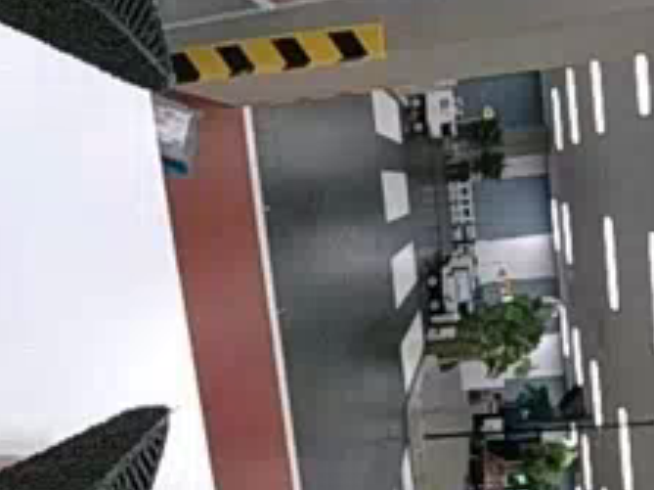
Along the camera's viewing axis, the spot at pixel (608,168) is 782.4 centimeters out.
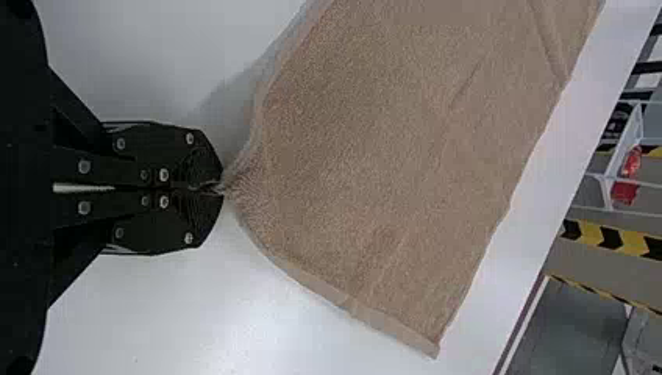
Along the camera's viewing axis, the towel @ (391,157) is 28.7 centimeters out.
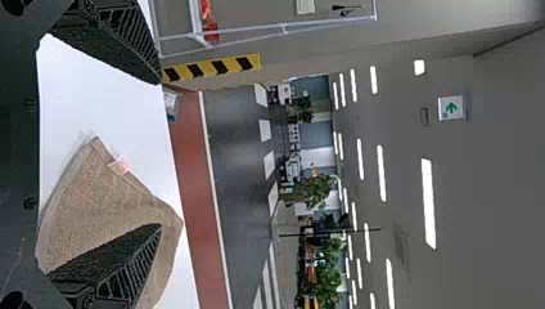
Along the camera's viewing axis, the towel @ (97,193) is 34.1 centimeters out.
